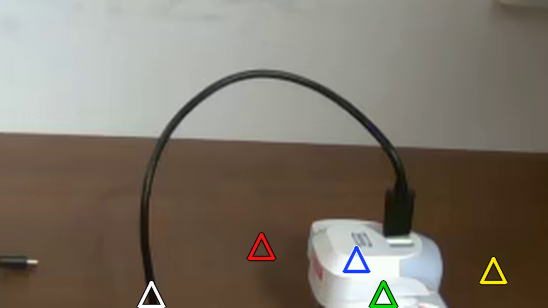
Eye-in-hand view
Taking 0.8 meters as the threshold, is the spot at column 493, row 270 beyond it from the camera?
Nope.
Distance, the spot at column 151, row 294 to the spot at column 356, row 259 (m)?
About 0.119 meters.
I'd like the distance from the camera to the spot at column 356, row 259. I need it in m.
About 0.376 meters.
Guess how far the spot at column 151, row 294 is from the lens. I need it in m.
About 0.383 meters.
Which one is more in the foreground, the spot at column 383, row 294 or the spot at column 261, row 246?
The spot at column 383, row 294.
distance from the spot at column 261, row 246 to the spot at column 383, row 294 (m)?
About 0.124 meters.
